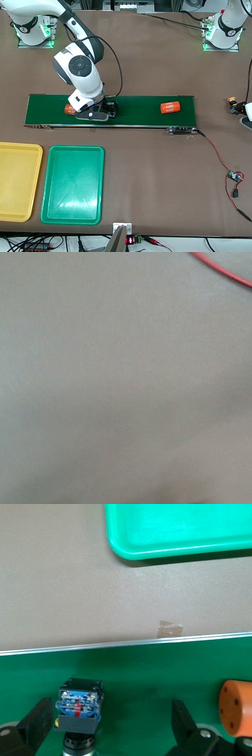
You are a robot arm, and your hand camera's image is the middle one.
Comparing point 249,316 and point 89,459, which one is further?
point 89,459

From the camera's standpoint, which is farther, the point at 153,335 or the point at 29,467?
the point at 29,467

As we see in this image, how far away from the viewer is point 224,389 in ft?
0.81

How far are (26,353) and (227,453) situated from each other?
176mm

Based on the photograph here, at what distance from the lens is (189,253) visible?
232 mm

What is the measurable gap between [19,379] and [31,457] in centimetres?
6.3

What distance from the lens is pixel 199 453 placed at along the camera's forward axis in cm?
25.5

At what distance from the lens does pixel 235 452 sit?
25.3 cm

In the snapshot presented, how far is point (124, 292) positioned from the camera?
239 millimetres

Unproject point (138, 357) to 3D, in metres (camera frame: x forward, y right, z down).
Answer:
(0.246, 0.010, -0.015)

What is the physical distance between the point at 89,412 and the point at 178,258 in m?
0.13

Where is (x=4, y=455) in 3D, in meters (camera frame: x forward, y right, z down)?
(0.264, -0.096, 0.062)

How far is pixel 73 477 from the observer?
0.26 metres

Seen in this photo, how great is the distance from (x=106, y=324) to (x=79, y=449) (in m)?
0.10

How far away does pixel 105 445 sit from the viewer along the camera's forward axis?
25.8 centimetres

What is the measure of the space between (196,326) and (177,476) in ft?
0.40

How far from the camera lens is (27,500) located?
27.0 centimetres

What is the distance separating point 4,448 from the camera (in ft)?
0.86

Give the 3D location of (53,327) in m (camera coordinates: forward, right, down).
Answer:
(0.246, -0.052, -0.036)

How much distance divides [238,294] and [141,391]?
0.10m
